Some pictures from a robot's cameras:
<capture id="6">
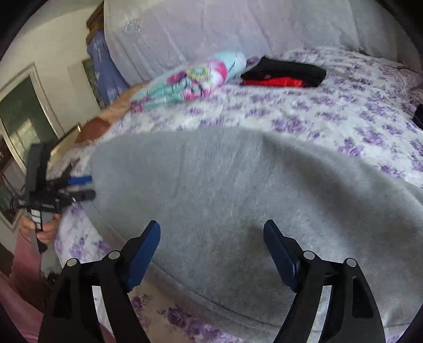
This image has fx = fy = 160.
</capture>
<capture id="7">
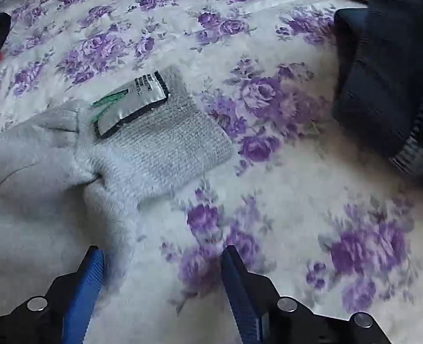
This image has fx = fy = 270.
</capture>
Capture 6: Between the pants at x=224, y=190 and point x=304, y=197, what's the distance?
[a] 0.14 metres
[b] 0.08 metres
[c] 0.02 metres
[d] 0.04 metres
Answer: b
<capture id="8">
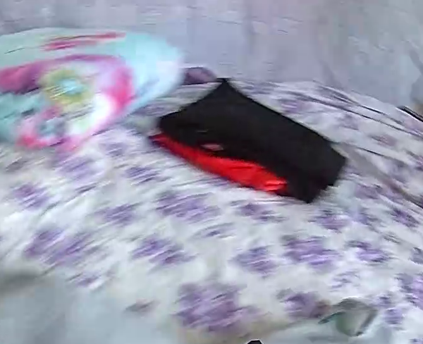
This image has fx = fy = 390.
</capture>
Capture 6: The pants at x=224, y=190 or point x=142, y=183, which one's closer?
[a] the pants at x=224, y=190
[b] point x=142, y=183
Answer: a
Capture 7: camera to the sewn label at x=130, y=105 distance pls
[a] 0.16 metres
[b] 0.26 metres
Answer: a
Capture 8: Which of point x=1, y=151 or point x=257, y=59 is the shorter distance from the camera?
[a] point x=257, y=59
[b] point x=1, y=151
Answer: b
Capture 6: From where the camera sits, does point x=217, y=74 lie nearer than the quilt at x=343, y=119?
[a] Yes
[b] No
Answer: b
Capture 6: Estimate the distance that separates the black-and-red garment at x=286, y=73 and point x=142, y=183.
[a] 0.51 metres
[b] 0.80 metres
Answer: a
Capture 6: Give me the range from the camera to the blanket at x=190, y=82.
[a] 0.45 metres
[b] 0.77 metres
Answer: a
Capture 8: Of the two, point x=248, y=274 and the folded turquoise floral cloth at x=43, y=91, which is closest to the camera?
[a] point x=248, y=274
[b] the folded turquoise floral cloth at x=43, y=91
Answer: a
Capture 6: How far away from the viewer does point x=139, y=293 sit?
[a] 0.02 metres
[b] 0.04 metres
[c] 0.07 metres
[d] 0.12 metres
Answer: d
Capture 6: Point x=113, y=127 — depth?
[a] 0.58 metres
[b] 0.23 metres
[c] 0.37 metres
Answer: a
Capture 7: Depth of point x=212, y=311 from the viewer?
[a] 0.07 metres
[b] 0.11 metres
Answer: b
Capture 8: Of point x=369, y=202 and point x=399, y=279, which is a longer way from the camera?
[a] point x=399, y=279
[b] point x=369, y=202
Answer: b
